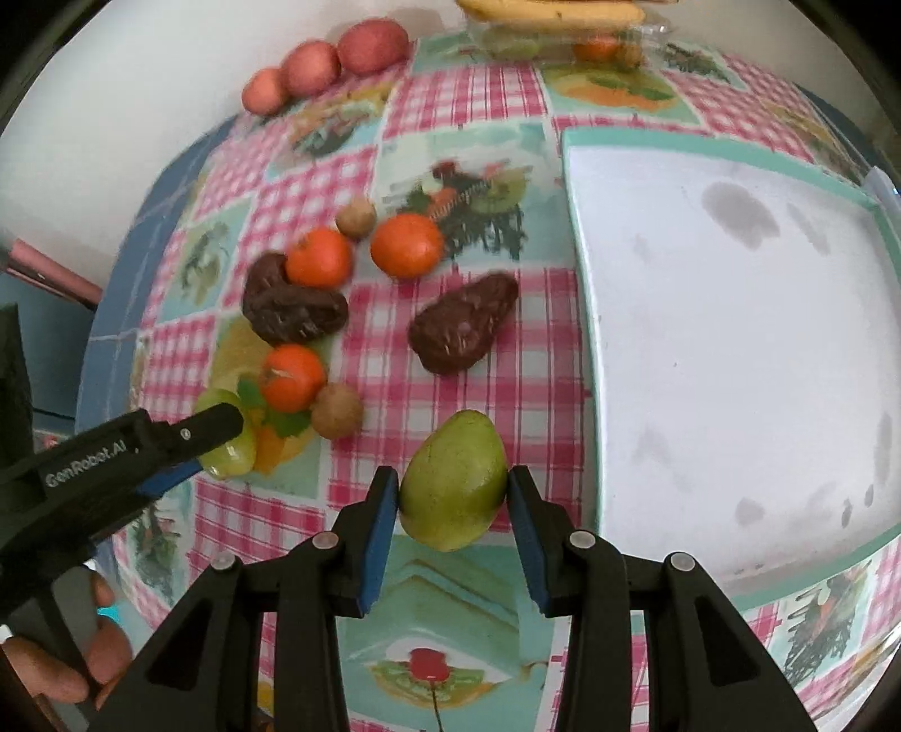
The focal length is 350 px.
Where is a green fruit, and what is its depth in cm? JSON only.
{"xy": [455, 481], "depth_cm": 10.4}
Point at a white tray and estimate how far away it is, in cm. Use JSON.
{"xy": [683, 265], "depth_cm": 13.7}
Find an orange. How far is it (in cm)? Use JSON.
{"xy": [408, 242], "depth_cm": 15.2}
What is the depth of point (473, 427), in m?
0.11
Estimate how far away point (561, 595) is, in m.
0.06
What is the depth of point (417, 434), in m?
0.16
